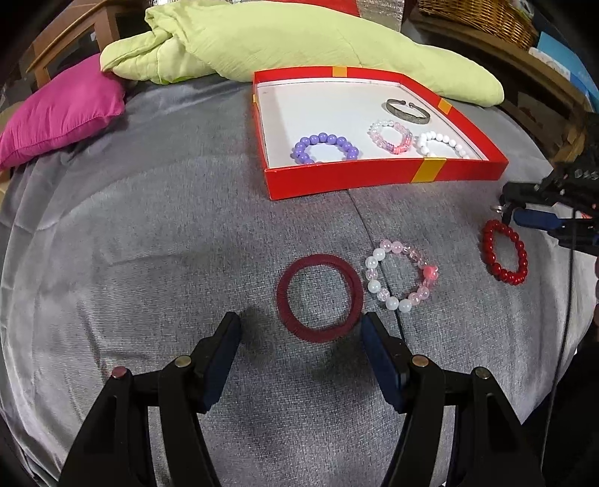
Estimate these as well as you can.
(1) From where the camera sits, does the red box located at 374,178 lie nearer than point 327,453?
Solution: no
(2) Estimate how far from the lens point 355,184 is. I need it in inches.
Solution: 6.6 inches
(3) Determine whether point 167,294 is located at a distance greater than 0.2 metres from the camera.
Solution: no
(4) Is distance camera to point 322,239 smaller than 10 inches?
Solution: yes
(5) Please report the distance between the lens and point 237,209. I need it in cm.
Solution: 16.4 centimetres
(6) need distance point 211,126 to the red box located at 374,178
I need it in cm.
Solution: 20.7 centimetres
